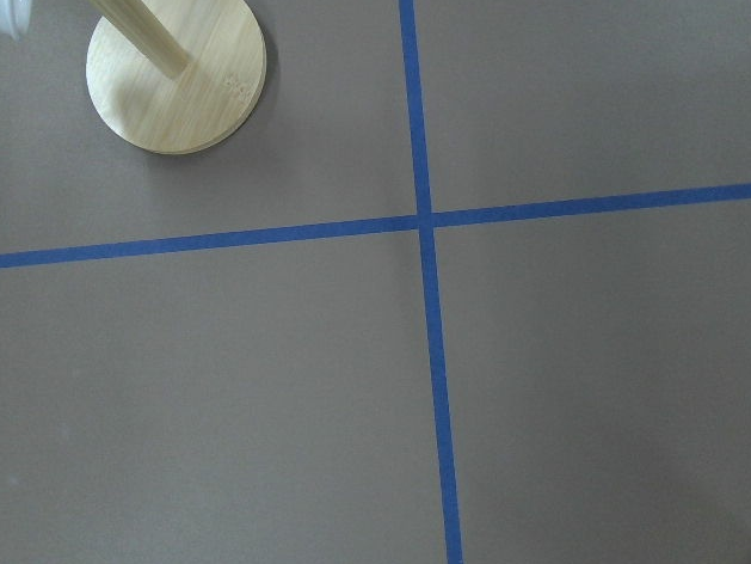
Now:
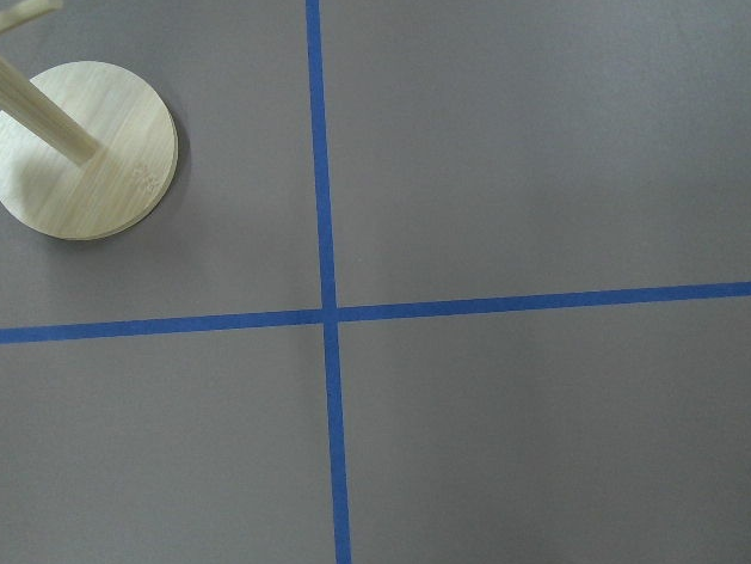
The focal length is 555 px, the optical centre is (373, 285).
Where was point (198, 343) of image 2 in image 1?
[296, 252]
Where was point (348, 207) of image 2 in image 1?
[441, 108]
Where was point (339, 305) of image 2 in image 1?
[434, 210]
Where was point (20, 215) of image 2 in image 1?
[121, 131]
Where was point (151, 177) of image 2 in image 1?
[242, 86]
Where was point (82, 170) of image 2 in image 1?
[176, 83]
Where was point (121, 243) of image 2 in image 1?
[216, 156]
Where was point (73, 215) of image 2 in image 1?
[170, 129]
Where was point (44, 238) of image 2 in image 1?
[144, 153]
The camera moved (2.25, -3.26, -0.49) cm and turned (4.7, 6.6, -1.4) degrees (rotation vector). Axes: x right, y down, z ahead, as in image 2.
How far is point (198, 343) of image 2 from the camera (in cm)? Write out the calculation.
Match in image 1: (296, 252)
Lens distortion: small
Corrected for the turn = (296, 252) rotated by (-4.7, -6.6, 1.4) degrees = (230, 295)
Parallax in y = 295 - 343 = -48 px
Pixels from centre = 295 - 285 = 10 px
Depth = (focal length × move down - pixels from centre × move ahead) / parallax = (555 × (-3.26) - 10 × (-0.49)) / (-48) = (-1809.3 - (-4.9)) / (-48) = -1804.4 / (-48) = 37.6 cm
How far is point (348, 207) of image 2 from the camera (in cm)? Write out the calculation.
Match in image 1: (441, 108)
Lens distortion: small
Corrected for the turn = (441, 108) rotated by (-4.7, -6.6, 1.4) degrees = (380, 159)
Parallax in y = 159 - 207 = -48 px
Pixels from centre = 159 - 285 = -126 px
Depth = (focal length × move down - pixels from centre × move ahead) / parallax = (555 × (-3.26) - (-126) × (-0.49)) / (-48) = (-1809.3 - 61.74) / (-48) = -1871.04 / (-48) = 39.0 cm
